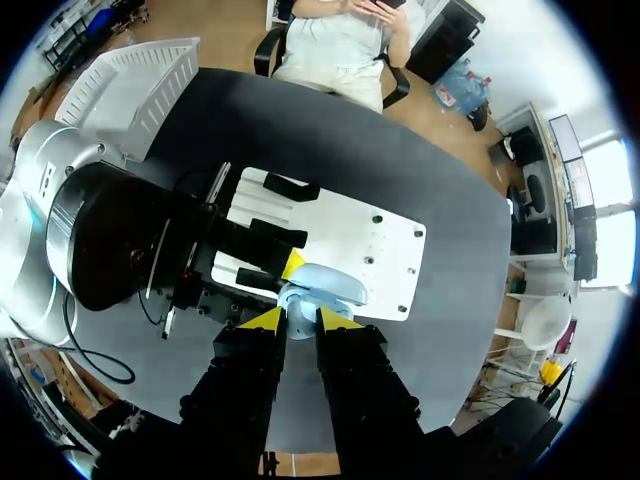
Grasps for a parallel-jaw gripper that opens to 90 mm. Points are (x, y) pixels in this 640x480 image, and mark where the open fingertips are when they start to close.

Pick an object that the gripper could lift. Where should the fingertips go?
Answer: [[285, 206], [293, 176]]

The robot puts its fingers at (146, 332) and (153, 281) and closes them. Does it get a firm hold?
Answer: Yes

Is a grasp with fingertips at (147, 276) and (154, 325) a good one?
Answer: Yes

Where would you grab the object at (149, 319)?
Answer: [[132, 292], [164, 316]]

